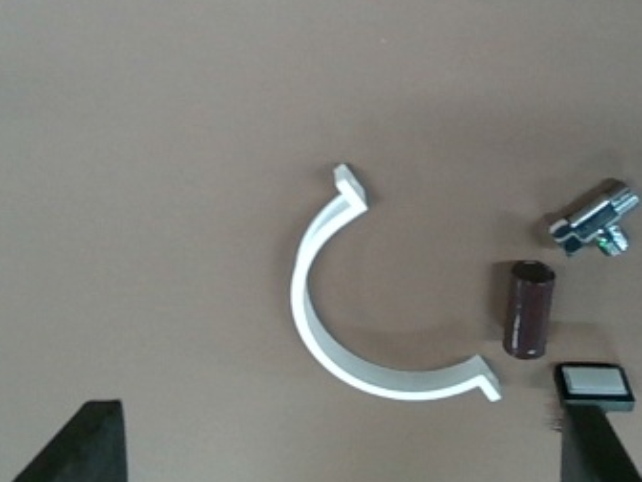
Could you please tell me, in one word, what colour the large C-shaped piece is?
White
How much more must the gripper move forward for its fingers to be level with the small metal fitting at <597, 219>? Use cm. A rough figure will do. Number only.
31
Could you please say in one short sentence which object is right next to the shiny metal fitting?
A dark brown cylinder is right next to the shiny metal fitting.
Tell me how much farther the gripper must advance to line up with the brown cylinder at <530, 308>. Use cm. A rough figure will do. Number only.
32
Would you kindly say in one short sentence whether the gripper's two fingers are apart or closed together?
The gripper's two fingers are apart.
